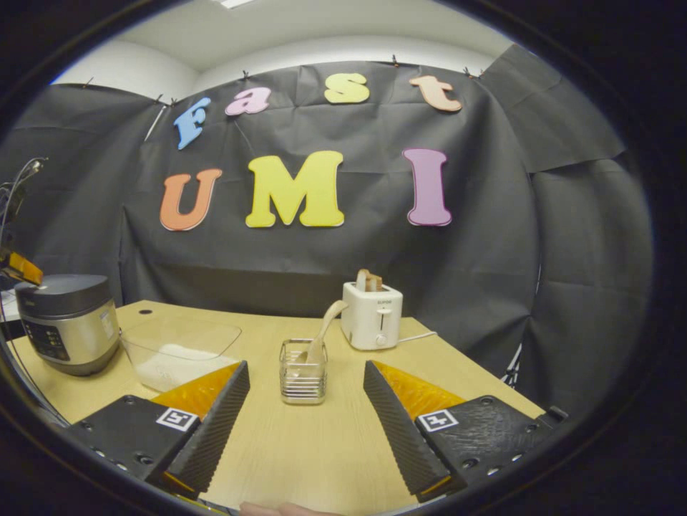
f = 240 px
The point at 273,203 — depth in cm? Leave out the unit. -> 78.1
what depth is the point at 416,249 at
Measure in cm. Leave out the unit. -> 74.4
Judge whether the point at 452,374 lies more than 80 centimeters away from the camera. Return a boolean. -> false
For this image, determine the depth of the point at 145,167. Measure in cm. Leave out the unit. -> 83.5
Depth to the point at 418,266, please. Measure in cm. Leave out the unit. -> 75.6
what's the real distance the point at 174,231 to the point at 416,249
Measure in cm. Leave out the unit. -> 93.8
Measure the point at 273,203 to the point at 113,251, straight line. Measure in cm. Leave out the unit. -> 92.3
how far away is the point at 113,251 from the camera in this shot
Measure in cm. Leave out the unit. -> 76.7
